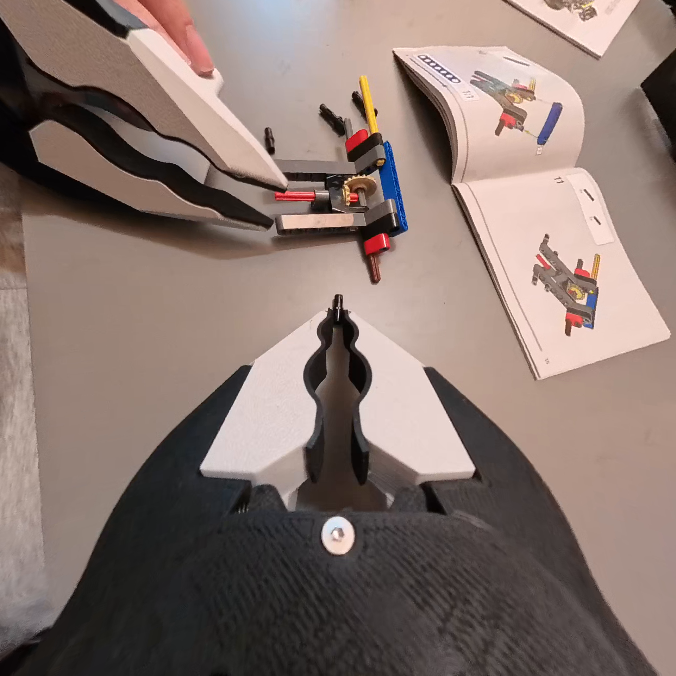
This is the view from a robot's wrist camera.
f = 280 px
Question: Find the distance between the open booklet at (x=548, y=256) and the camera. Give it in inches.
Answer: 7.3

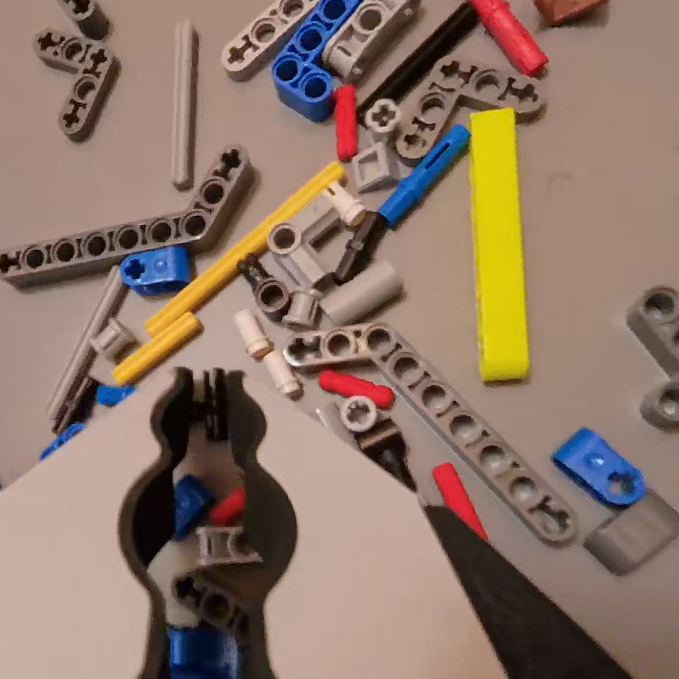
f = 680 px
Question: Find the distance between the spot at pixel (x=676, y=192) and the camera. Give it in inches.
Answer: 6.1

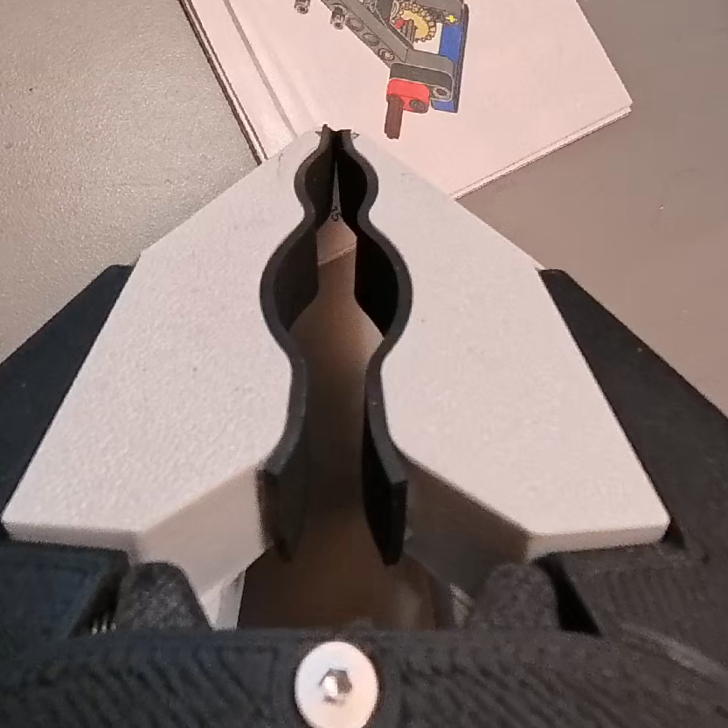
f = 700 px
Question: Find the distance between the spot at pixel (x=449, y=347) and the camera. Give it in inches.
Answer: 3.3

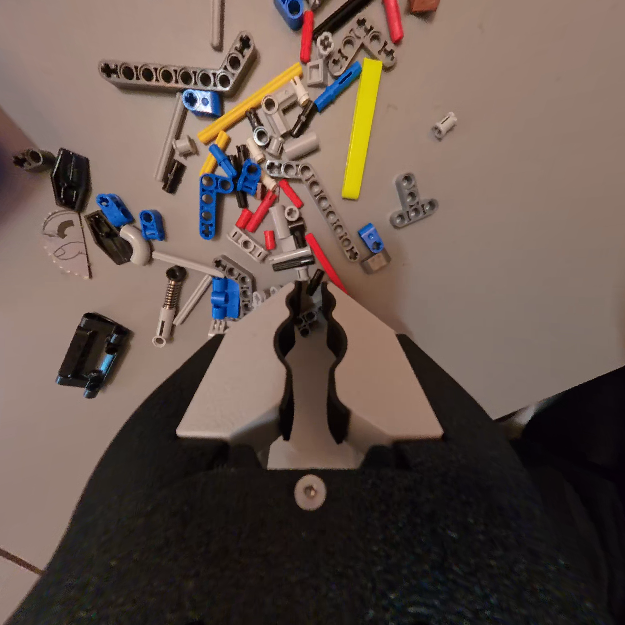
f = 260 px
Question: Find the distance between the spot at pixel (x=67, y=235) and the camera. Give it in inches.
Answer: 5.6

